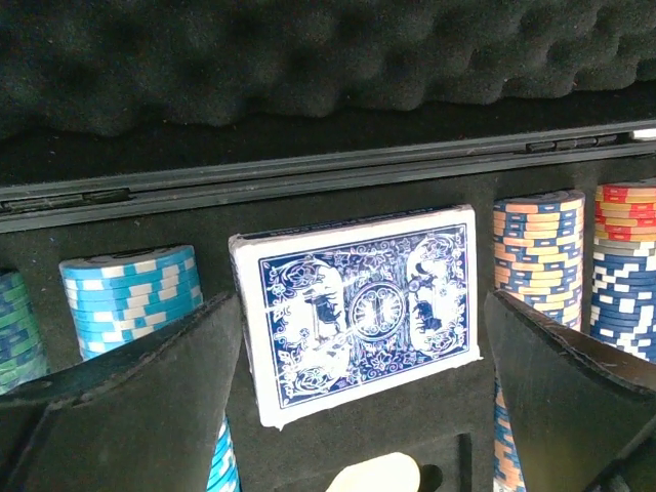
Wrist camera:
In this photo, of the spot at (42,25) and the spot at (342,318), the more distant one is the spot at (342,318).
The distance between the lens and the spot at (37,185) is 0.134 m.
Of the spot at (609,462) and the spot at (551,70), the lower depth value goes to the spot at (609,462).
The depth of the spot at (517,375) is 0.113 m.
